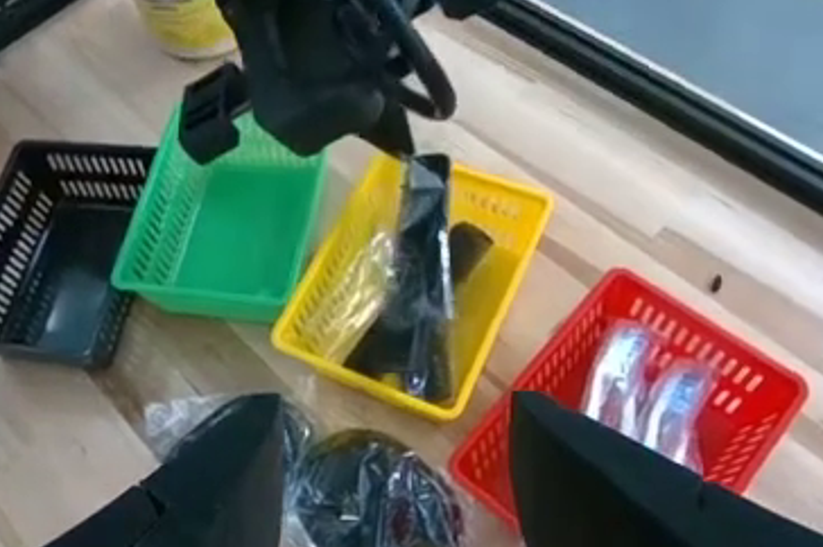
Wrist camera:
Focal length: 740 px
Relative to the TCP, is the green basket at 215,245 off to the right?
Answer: No
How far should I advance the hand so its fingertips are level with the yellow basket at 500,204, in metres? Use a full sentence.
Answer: Counting only the direction the gripper points, the yellow basket at 500,204 is ahead of the jaw tips by 0.346 metres.
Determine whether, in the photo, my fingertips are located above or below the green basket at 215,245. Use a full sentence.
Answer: In the photo, the fingertips are below the green basket at 215,245.
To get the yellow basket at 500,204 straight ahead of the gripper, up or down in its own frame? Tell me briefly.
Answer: You'd move down.
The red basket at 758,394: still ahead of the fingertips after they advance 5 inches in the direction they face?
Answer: Yes
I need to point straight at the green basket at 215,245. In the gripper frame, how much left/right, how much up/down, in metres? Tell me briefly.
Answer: Shift 0.095 metres left and 0.093 metres down.
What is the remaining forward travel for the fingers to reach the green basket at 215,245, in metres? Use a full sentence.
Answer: Projected onto the approach axis, the distance from the fingertips to the green basket at 215,245 comes to 0.396 metres.
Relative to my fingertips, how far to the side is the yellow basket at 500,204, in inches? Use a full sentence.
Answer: Measured sideways from the fingers, the position of the yellow basket at 500,204 is 3.5 inches right.
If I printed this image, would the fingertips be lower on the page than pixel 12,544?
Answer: No.
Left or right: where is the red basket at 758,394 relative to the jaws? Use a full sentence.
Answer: Compared with the jaws, the red basket at 758,394 is off to the right.
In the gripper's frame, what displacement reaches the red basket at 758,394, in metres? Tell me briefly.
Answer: Shift 0.209 metres right, 0.127 metres down and 0.243 metres forward.
